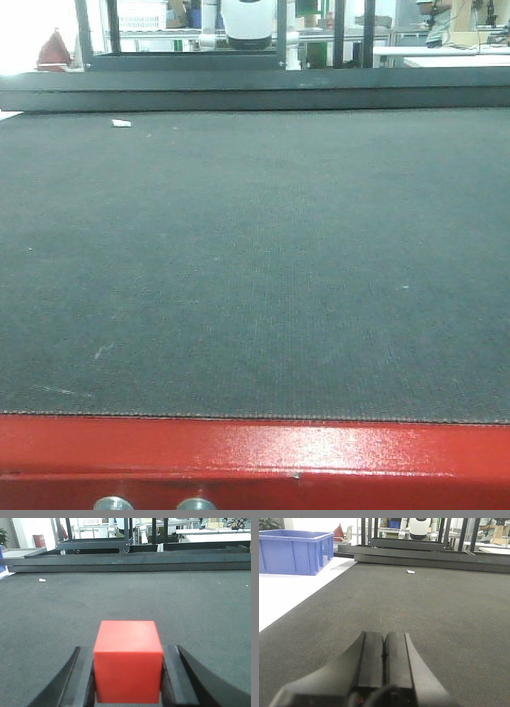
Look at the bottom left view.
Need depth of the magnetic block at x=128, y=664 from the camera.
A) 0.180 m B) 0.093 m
B) 0.093 m

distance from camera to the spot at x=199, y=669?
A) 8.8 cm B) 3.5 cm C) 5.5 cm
A) 8.8 cm

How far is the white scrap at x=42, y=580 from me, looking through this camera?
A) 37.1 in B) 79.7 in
A) 37.1 in

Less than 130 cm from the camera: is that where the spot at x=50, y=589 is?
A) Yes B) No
A) Yes

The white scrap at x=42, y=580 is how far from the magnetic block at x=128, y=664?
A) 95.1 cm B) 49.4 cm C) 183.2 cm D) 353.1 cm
A) 95.1 cm

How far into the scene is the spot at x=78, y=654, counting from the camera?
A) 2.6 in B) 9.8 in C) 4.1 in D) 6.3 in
C) 4.1 in

